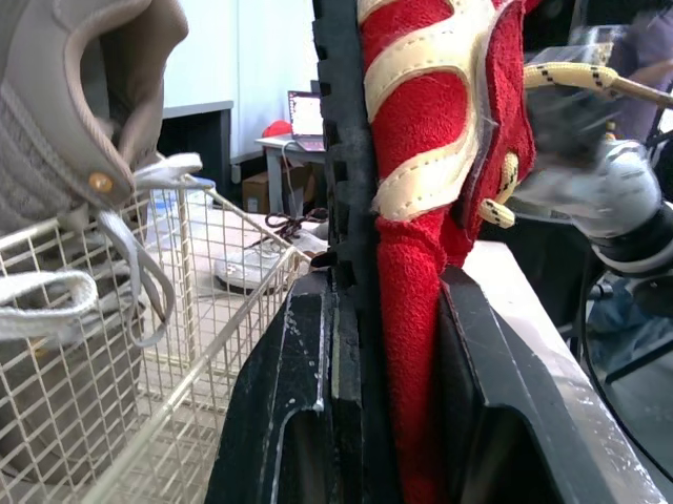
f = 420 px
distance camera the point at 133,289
19.3 centimetres
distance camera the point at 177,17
18.4 centimetres
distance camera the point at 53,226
15.9 centimetres
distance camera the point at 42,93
15.4 centimetres
